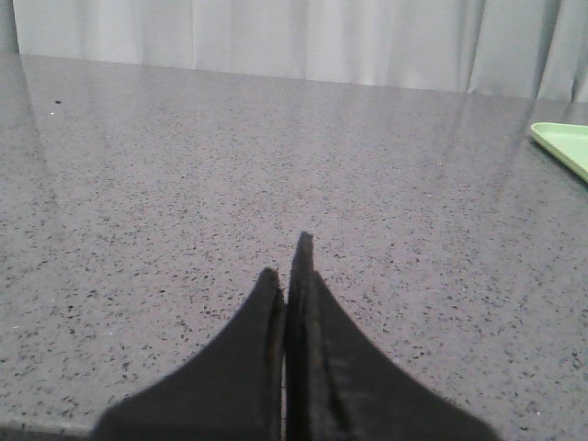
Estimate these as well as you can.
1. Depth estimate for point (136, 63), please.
750 mm.
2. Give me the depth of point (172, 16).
710 mm.
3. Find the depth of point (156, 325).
211 mm.
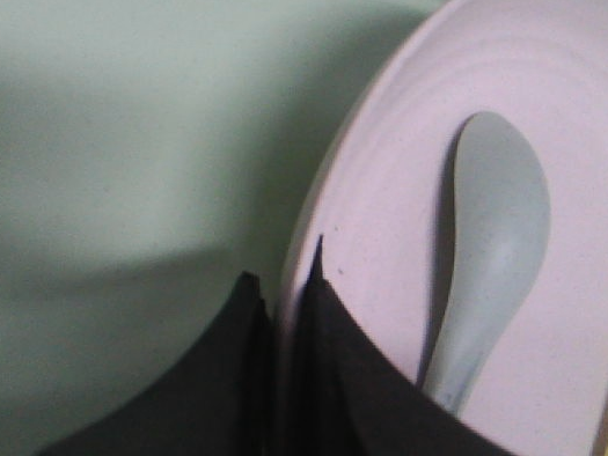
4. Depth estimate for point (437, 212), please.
179 mm.
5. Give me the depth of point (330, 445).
74 mm.
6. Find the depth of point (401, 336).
172 mm.
